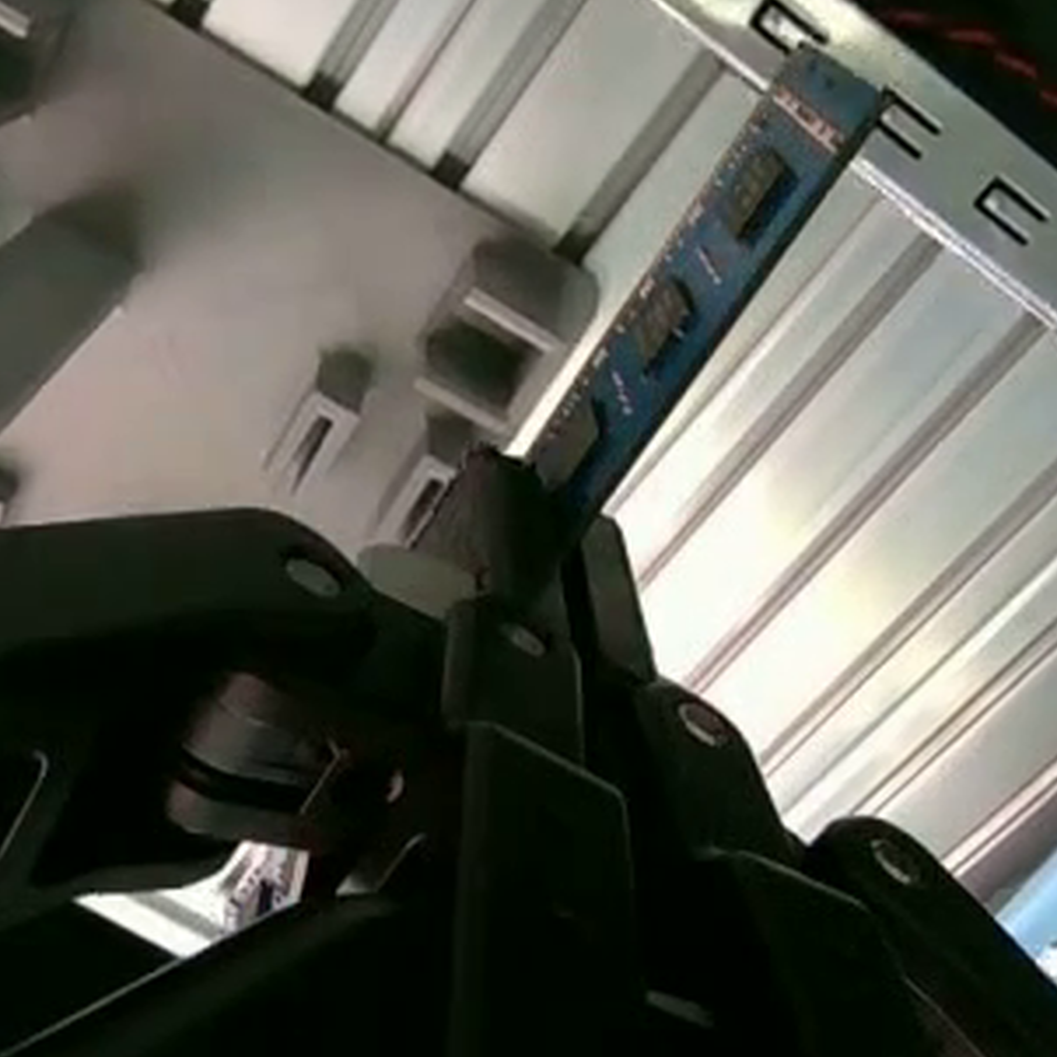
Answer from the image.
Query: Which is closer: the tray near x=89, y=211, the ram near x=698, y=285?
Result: ram
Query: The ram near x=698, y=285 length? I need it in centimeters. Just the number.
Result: 5.2
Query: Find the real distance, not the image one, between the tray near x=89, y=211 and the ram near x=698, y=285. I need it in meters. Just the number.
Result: 0.274
